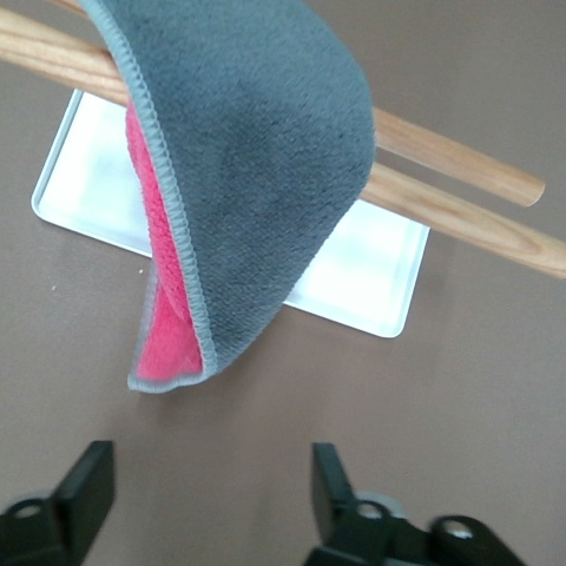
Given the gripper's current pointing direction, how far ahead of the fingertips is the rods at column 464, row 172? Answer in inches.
The rods at column 464, row 172 is 2.2 in ahead.

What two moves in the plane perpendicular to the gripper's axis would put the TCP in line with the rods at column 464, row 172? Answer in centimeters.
Move the gripper 11.3 cm right and 11.1 cm up.

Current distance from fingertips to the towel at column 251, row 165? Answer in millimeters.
Estimated at 104 mm.

